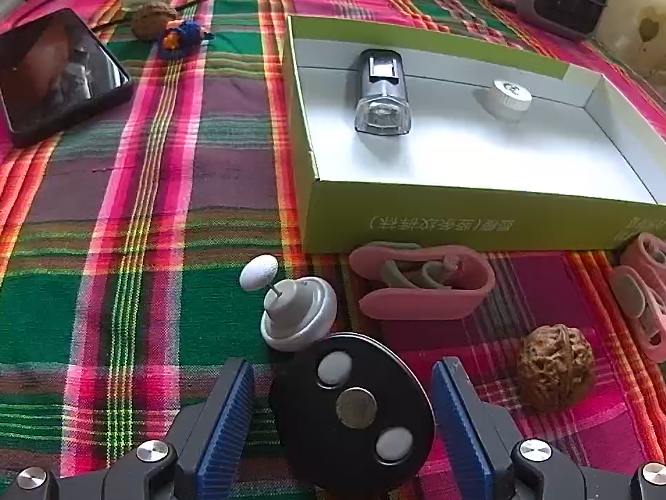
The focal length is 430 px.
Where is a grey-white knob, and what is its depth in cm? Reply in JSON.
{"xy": [297, 315], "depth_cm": 12.2}
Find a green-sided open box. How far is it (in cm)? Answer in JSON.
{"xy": [482, 218], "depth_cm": 15.1}
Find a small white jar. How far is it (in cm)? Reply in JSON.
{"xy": [506, 99], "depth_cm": 23.1}
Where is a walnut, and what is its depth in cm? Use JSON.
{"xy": [558, 367], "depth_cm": 12.1}
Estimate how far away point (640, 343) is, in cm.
15.7
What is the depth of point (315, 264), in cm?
15.4
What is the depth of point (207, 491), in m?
0.07
